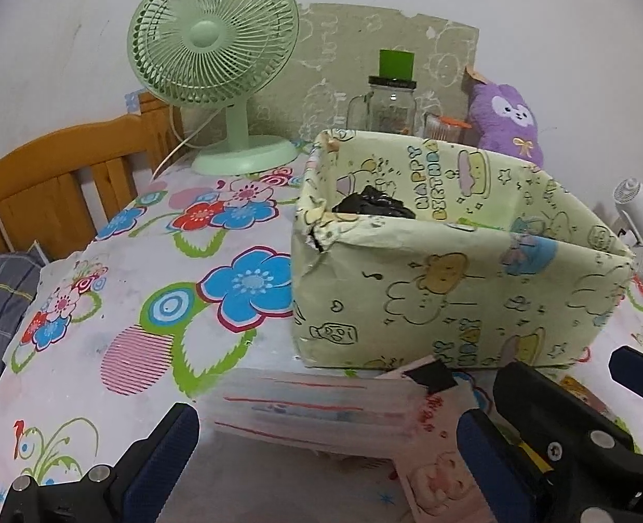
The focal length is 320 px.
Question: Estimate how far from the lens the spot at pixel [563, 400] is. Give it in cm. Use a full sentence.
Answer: Relative to the camera, the spot at pixel [563, 400] sits at a depth of 6.0cm.

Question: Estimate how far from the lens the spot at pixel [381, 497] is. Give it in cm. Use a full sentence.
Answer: Relative to the camera, the spot at pixel [381, 497] sits at a depth of 11.6cm.

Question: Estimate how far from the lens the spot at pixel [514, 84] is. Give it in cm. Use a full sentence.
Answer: Relative to the camera, the spot at pixel [514, 84] sits at a depth of 49.6cm.

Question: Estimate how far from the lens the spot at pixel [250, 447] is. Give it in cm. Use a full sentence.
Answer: Relative to the camera, the spot at pixel [250, 447] sits at a depth of 13.7cm.

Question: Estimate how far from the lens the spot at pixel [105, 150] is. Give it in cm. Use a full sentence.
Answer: Relative to the camera, the spot at pixel [105, 150] sits at a depth of 53.6cm.

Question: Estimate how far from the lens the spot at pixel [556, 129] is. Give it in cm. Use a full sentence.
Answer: Relative to the camera, the spot at pixel [556, 129] sits at a depth of 53.5cm.

